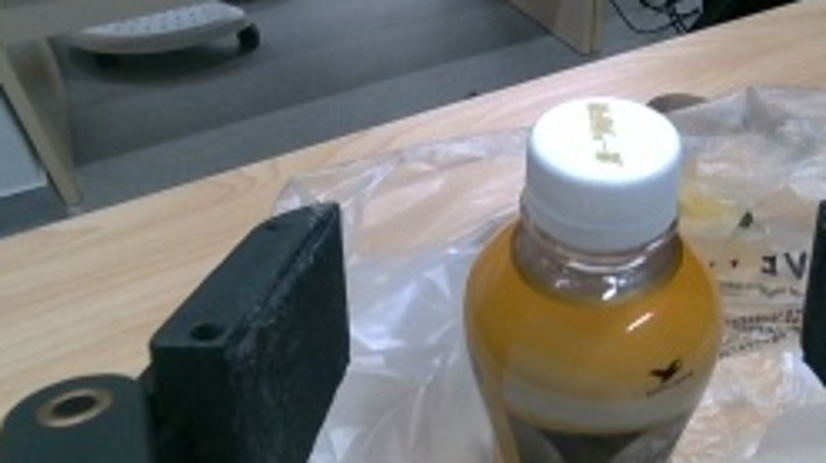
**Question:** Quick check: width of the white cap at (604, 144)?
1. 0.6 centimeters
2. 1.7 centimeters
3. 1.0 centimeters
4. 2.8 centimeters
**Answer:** 4. 2.8 centimeters

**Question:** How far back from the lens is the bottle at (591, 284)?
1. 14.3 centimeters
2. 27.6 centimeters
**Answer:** 1. 14.3 centimeters

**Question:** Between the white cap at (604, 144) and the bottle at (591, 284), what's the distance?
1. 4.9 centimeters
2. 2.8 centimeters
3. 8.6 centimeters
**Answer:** 2. 2.8 centimeters

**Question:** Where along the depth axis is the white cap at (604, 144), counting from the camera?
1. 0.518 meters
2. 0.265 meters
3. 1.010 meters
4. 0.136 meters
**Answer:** 4. 0.136 meters

